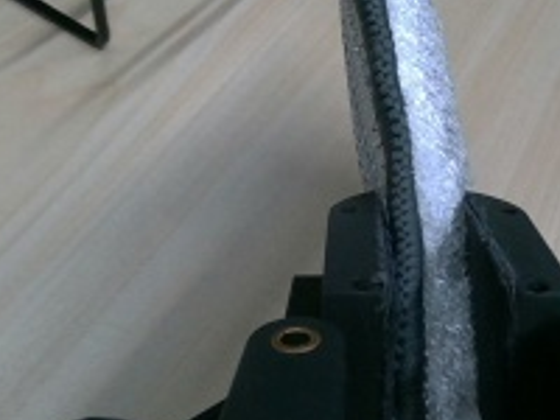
closer to camera: the insole seen at (x=407, y=82) or pixel (x=259, y=177)? The insole seen at (x=407, y=82).
closer to camera: pixel (x=281, y=180) or pixel (x=222, y=376)? Pixel (x=222, y=376).
closer to camera: pixel (x=301, y=21) or pixel (x=247, y=222)? Pixel (x=247, y=222).
closer to camera: pixel (x=508, y=390) or pixel (x=37, y=40)? Pixel (x=508, y=390).
Find the distance between pixel (x=301, y=21) and the insole seen at (x=407, y=82). I need it in m. Approximately 0.133m.
